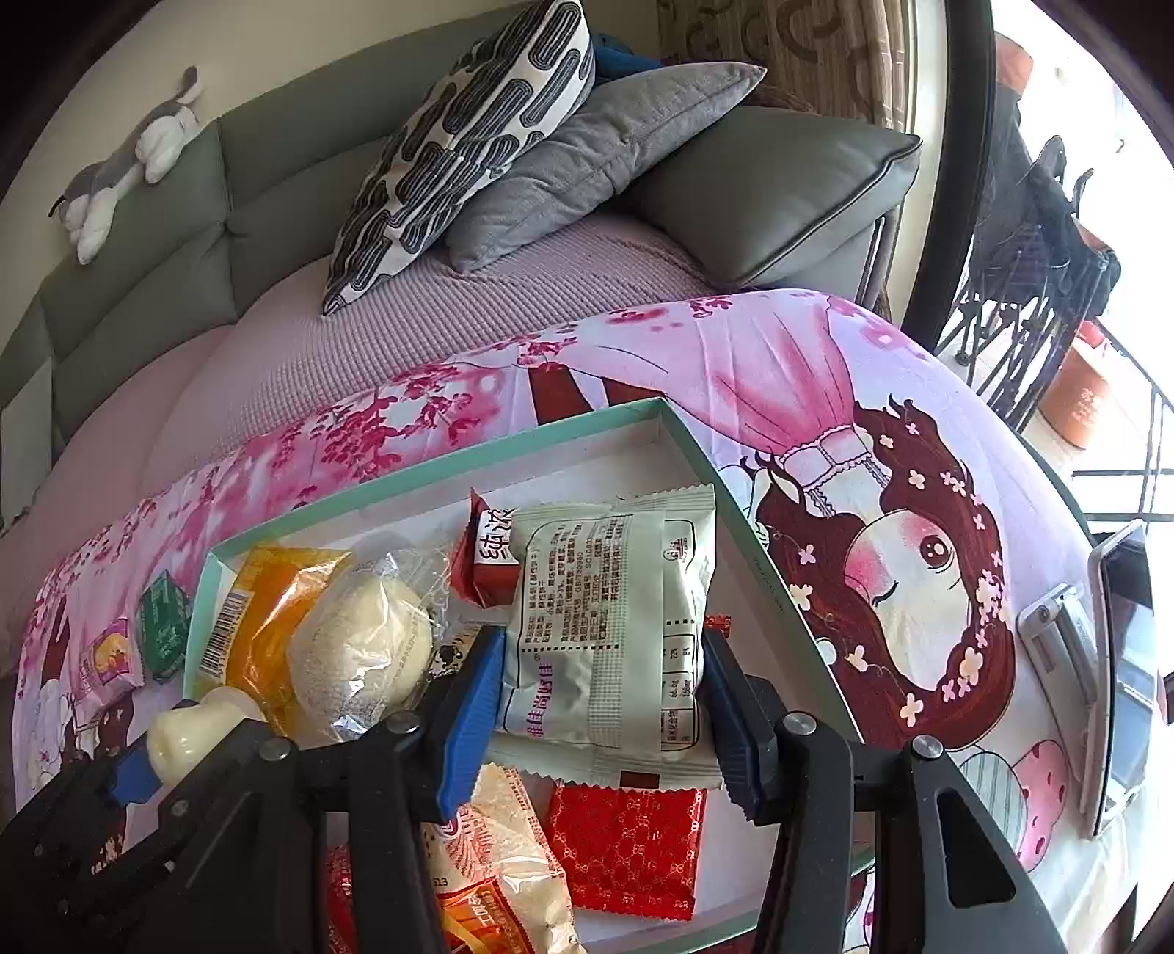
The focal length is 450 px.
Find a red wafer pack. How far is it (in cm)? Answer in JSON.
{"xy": [486, 571], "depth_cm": 18.1}
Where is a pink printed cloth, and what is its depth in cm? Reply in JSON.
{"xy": [907, 521], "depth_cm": 19.7}
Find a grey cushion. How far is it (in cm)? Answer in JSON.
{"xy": [760, 197], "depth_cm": 32.8}
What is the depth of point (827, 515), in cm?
20.7
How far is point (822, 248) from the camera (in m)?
0.349
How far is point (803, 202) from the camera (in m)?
0.316
